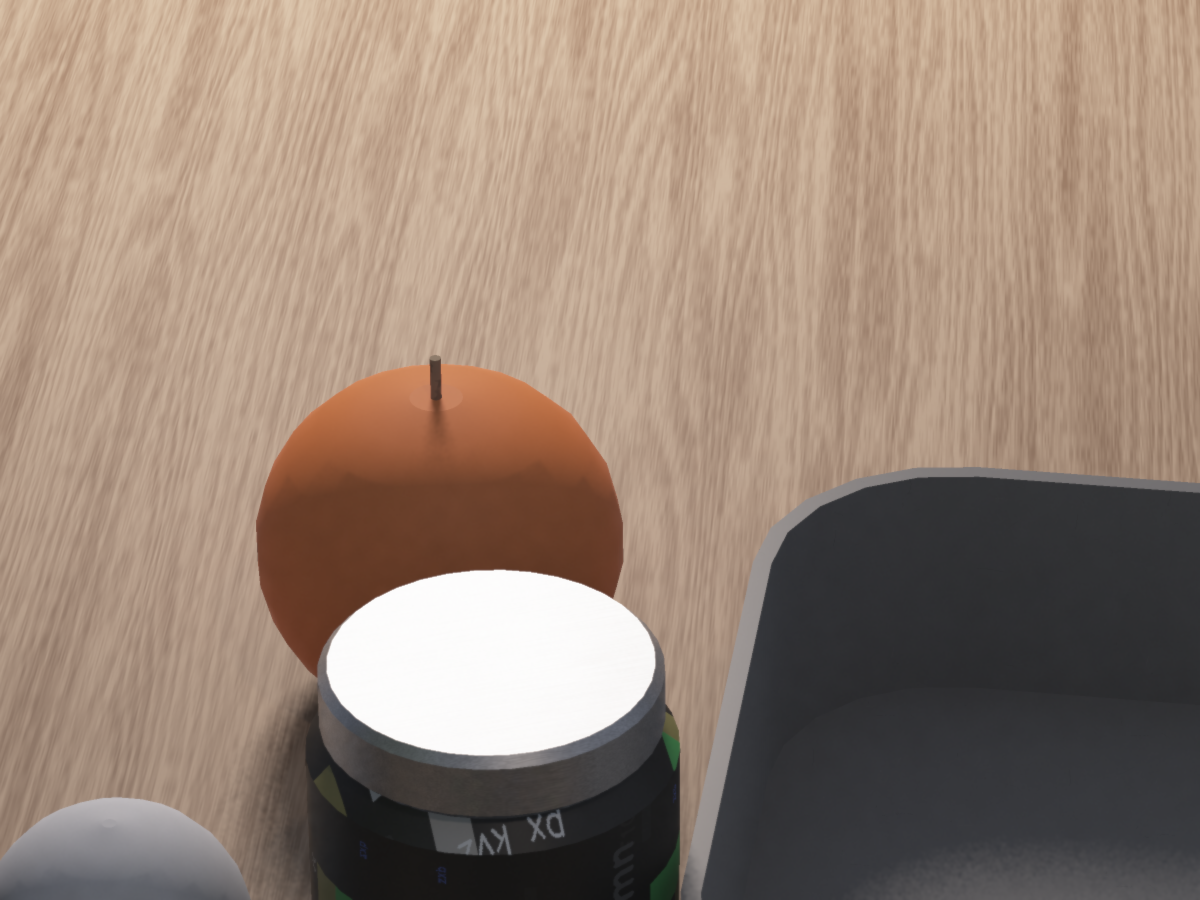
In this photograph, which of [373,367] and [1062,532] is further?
[373,367]

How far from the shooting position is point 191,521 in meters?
1.230

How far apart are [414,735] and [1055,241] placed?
414 mm

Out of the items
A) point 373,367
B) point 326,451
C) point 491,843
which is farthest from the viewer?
point 373,367

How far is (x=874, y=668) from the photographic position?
115.6 cm

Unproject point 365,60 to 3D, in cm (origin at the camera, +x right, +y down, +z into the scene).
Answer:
(-6.6, -11.0, 143.4)

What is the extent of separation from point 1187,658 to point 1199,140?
0.909 ft

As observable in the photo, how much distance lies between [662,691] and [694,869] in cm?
3.9

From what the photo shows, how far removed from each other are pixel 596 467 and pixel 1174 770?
0.145 m

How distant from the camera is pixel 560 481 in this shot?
3.686 feet

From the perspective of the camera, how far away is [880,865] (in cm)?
110.5

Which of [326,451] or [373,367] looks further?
[373,367]

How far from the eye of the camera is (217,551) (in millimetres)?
1218

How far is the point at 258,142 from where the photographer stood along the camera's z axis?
54.85 inches

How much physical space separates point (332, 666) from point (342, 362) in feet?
0.994

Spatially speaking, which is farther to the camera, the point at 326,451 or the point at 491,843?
the point at 326,451

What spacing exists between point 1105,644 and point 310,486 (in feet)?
0.603

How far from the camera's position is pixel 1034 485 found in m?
1.132

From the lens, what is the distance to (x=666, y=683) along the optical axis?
1170 mm

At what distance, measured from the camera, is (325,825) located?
99.8 centimetres

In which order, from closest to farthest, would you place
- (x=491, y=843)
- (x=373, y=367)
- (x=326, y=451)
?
(x=491, y=843), (x=326, y=451), (x=373, y=367)

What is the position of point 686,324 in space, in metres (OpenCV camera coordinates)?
(0.022, -0.032, 1.308)

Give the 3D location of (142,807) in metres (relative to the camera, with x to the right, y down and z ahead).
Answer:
(-0.093, 0.073, 1.036)
